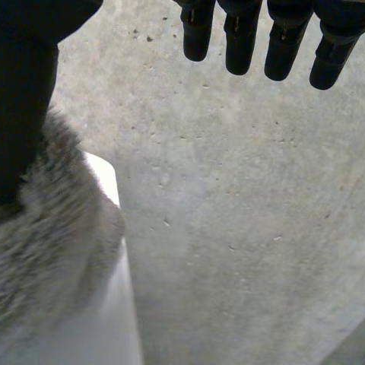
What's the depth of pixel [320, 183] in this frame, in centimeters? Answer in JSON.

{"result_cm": 66.0}

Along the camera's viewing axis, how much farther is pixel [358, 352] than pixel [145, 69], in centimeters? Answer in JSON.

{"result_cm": 46.6}

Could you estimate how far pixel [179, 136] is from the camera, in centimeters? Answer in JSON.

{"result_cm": 54.2}

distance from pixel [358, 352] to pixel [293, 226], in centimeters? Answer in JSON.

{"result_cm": 59.9}

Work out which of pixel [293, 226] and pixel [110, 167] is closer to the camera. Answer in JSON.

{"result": "pixel [110, 167]"}

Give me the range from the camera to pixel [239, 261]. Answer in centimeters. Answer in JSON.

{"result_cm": 68.6}

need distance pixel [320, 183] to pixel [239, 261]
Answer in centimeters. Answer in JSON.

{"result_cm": 25.1}

